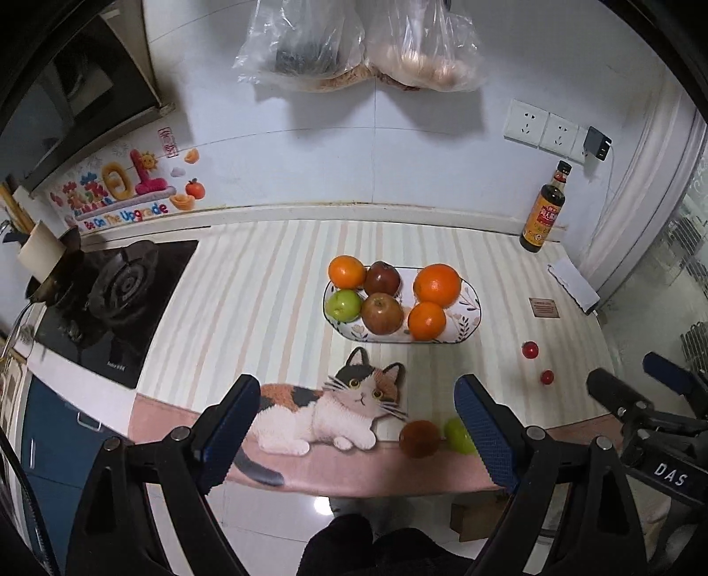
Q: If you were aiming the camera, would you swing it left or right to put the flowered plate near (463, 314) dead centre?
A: right
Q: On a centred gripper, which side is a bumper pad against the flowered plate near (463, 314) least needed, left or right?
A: left
